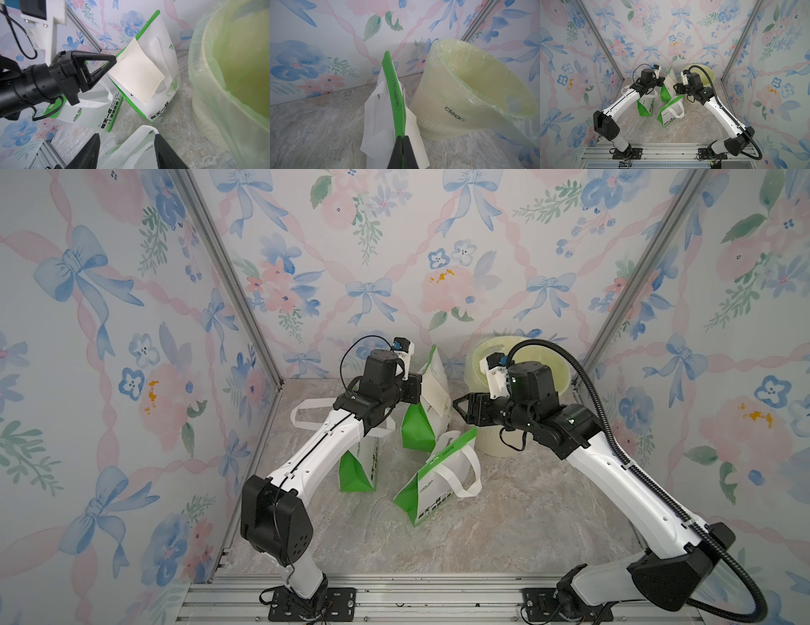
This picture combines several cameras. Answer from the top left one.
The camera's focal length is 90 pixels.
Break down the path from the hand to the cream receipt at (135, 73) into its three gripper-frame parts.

Right by 1.4 centimetres, then up by 1.0 centimetres, then forward by 15.2 centimetres

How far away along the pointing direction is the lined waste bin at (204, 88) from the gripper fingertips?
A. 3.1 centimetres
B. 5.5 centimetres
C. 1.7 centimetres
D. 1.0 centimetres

B. 5.5 centimetres

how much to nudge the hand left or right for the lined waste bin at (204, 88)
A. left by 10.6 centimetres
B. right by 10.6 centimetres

B. right by 10.6 centimetres

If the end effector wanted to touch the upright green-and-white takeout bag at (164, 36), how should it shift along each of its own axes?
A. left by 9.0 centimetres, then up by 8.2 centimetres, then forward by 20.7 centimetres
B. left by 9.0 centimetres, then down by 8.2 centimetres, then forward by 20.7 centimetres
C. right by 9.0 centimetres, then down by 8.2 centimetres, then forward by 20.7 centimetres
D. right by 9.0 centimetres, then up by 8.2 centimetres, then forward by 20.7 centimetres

D. right by 9.0 centimetres, then up by 8.2 centimetres, then forward by 20.7 centimetres

